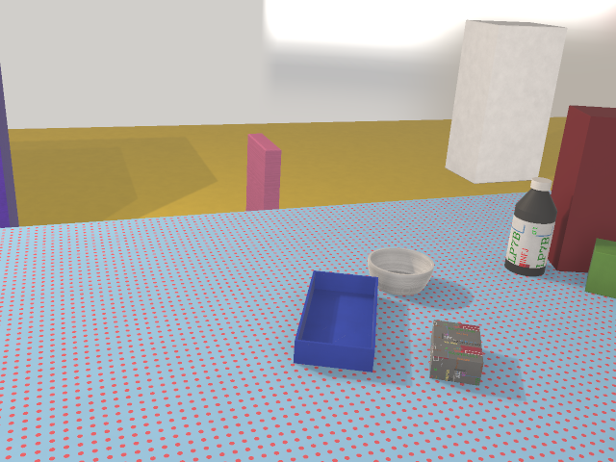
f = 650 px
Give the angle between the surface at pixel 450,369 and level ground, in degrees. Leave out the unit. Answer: 90
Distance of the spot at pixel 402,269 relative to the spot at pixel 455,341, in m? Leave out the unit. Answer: 0.250
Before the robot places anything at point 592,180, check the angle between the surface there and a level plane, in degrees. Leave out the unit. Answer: 90
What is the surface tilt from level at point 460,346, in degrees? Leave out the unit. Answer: 0
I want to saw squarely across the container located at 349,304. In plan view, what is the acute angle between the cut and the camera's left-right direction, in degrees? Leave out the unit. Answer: 6
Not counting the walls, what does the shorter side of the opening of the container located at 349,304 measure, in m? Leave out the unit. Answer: 0.087
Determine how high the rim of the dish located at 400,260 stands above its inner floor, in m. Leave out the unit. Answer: 0.034
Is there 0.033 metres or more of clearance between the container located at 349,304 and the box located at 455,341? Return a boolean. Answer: true
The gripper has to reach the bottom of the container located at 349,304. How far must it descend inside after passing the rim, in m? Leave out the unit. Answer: 0.028
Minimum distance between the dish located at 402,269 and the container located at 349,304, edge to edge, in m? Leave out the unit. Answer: 0.009
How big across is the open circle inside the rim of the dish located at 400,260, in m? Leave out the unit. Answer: 0.092
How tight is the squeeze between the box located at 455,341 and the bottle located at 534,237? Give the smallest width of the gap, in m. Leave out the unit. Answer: 0.260
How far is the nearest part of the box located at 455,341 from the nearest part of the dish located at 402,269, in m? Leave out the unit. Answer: 0.113
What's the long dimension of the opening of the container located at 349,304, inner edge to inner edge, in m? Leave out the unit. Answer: 0.190
